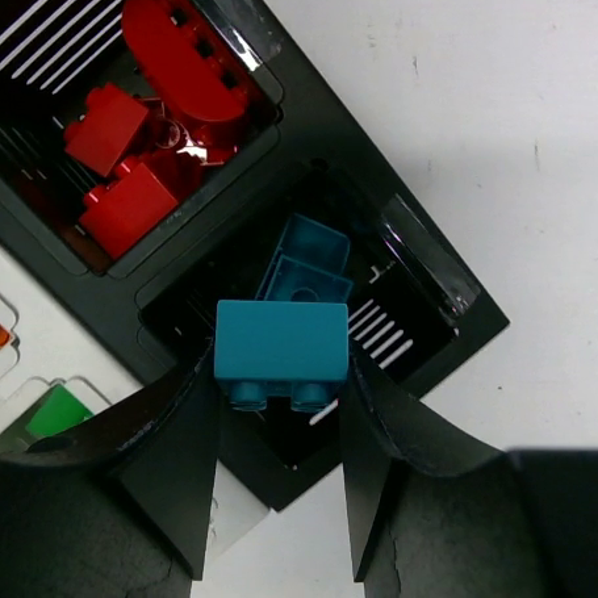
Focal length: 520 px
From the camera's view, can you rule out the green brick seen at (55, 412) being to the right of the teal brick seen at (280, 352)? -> yes
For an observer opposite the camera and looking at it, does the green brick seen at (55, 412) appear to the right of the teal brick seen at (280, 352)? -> yes
